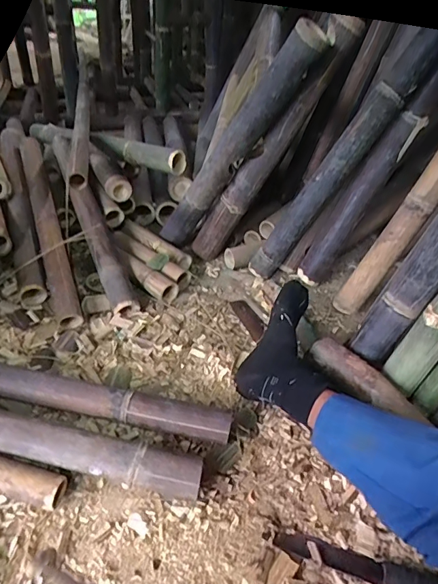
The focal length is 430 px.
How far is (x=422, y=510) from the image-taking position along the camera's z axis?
1.652 ft

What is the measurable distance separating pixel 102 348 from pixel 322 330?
0.468 m

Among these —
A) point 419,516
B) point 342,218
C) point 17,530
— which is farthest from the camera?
point 342,218

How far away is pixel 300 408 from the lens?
0.692 meters

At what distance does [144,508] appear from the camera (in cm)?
59.9

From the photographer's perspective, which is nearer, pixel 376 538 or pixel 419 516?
pixel 419 516

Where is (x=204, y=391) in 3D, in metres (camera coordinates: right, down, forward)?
(-0.027, 0.180, 0.773)

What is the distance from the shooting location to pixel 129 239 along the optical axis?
3.602 ft

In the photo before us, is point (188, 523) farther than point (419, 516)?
Yes

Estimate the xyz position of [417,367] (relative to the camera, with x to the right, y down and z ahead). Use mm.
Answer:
(348, 133, 747)

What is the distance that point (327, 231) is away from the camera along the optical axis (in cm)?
100.7

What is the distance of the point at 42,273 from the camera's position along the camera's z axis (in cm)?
91.1

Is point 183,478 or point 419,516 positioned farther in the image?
point 183,478

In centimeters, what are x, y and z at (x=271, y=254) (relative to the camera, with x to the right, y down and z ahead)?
(12.7, -8.9, 102.3)

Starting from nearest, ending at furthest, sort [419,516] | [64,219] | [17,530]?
1. [419,516]
2. [17,530]
3. [64,219]

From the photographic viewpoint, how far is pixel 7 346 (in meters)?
0.814

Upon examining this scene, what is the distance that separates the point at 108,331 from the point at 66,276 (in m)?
0.152

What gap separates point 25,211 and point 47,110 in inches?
40.24

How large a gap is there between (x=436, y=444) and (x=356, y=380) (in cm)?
21.4

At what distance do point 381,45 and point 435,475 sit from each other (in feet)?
3.058

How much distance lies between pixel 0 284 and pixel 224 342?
1.740 ft

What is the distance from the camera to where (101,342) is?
0.845 meters

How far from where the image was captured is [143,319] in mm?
900
